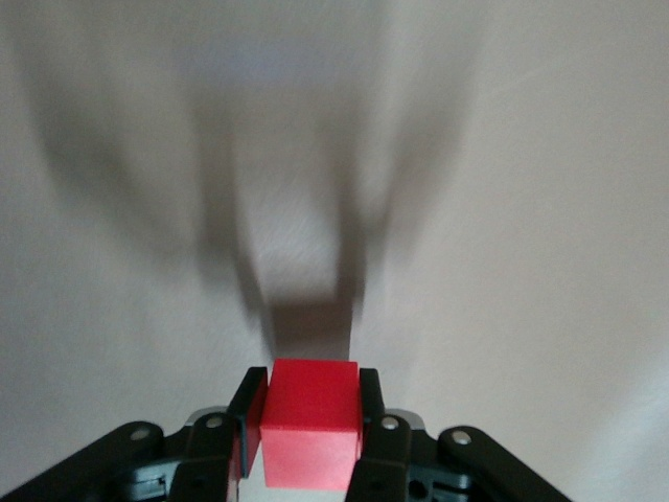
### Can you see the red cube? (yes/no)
yes

